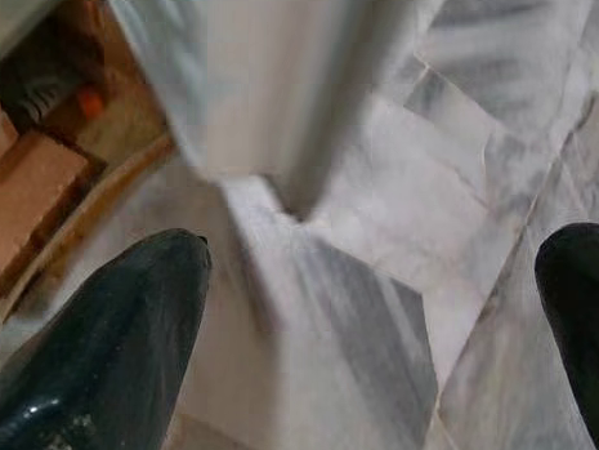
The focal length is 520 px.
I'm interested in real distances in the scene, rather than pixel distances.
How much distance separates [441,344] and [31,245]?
0.593 m

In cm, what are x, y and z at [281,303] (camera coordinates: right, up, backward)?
(-2.6, -11.6, -77.4)

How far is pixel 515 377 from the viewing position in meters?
0.807

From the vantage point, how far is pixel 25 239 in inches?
25.78

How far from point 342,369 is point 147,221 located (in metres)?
0.356

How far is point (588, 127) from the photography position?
40.84 inches

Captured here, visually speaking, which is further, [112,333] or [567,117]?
[567,117]

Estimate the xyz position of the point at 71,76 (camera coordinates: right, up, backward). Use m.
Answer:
(-0.345, 0.225, -0.807)

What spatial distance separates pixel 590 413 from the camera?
82 mm

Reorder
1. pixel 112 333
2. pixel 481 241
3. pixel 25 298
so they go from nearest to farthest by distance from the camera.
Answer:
pixel 112 333
pixel 25 298
pixel 481 241

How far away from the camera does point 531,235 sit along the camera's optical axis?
35.70 inches

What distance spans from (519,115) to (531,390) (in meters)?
0.525

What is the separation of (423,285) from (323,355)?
202mm

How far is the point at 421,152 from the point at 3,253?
66.0 centimetres

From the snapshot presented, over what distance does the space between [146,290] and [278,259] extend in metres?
0.727

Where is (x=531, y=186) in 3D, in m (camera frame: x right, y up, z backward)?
(0.433, 0.072, -0.946)

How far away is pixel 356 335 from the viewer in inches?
30.72

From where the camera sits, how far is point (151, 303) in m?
0.074

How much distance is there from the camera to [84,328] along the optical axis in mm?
64

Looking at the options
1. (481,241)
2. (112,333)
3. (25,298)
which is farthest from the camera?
(481,241)

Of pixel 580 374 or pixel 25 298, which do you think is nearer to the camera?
pixel 580 374

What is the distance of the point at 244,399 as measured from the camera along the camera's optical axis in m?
0.711

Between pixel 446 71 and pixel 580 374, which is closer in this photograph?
pixel 580 374
